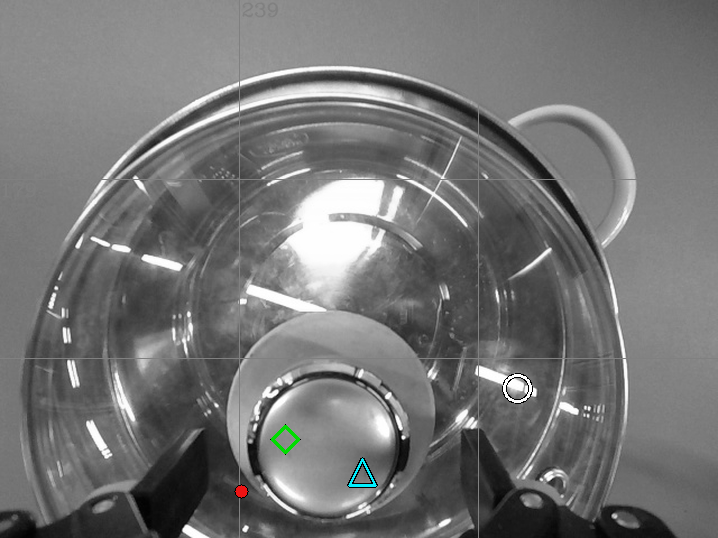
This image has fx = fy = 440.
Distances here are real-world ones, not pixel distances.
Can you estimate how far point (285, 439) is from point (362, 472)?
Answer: 2.4 cm
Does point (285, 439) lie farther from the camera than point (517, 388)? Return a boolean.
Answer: False
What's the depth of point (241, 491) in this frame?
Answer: 16.8 cm
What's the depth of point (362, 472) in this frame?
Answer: 12.4 cm
